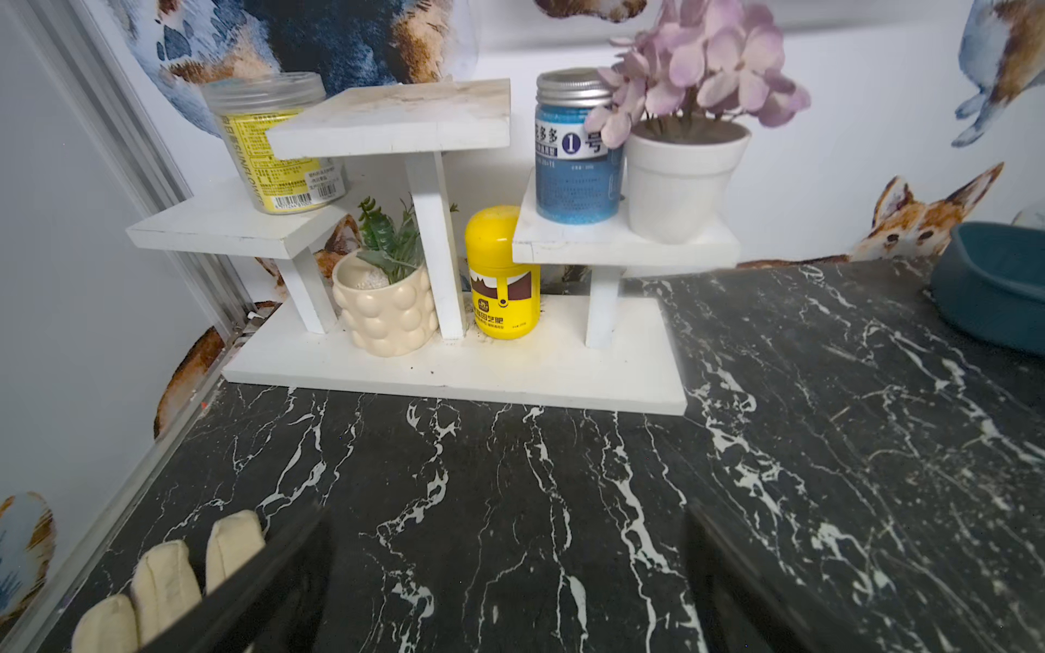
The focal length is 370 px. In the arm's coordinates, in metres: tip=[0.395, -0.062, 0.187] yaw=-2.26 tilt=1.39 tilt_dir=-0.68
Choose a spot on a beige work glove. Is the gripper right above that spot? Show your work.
Beige work glove: at (164, 578)
Spot straight below the gripper: below the picture
Gap right in the picture ≈ -0.233 m
Gap up in the picture ≈ 0.049 m
Picture right, in the arm's axes = (cos(yaw), sin(yaw)) = (cos(-2.26), sin(-2.26)) = (-0.636, -0.772)
Picture up, in the arm's axes = (-sin(yaw), cos(yaw)) = (0.772, -0.636)
Move = gap right × picture right + gap up × picture up = -0.233 × (-0.636, -0.772) + 0.049 × (0.772, -0.636) = (0.186, 0.149) m
Target = tip + move = (0.395, -0.062) + (0.186, 0.149) = (0.581, 0.087) m
Distance to move = √(0.186² + 0.149²) = 0.238 m
Lined up (within 0.02 m)? 0.238 ≥ 0.02, so no
